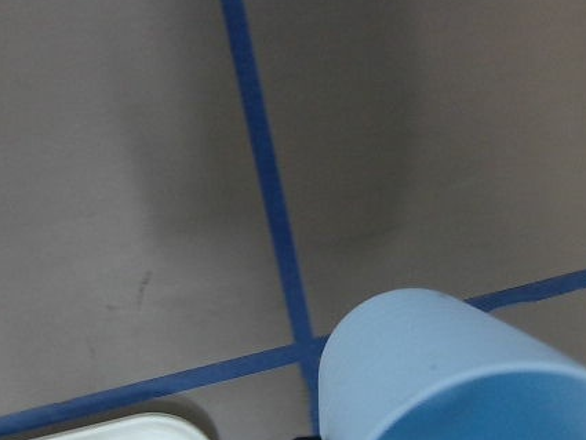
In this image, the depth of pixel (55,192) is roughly 29 cm.
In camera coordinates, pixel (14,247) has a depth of 29 cm.
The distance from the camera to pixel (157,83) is 30 cm.
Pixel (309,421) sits 33 cm from the camera.
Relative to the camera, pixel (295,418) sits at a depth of 33 cm.
